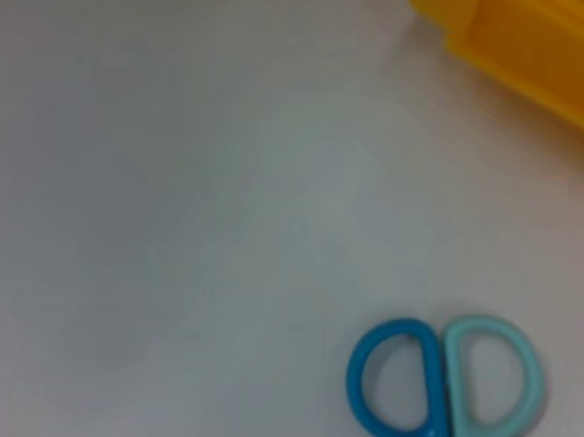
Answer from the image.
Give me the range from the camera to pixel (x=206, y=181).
0.194 meters
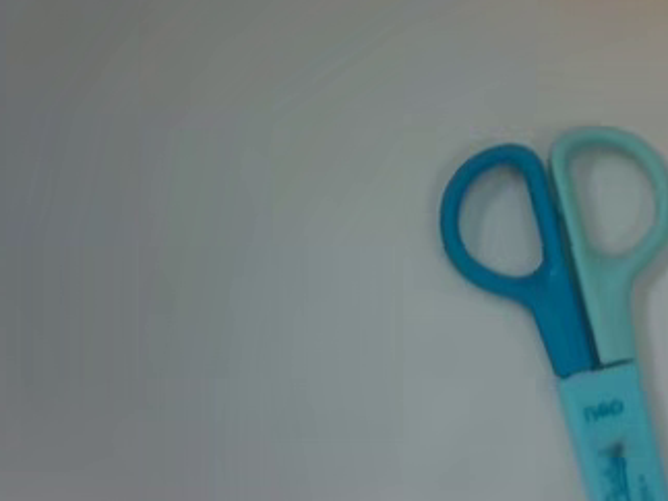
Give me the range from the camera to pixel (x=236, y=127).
0.299 meters
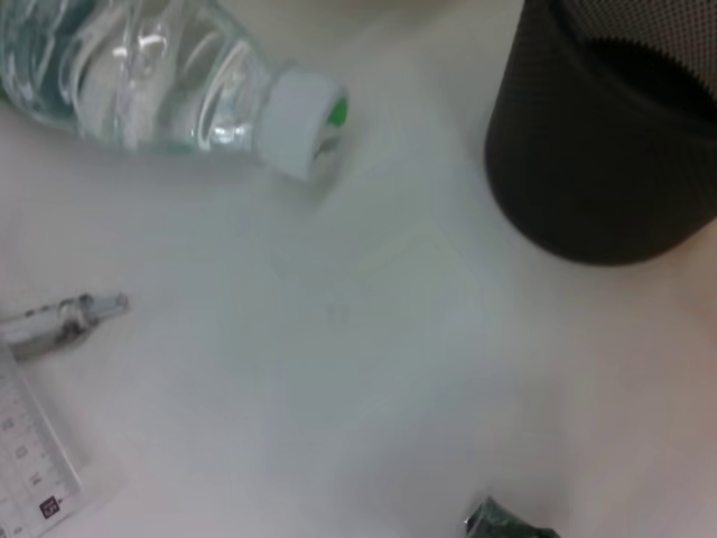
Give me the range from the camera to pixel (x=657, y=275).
0.227 meters
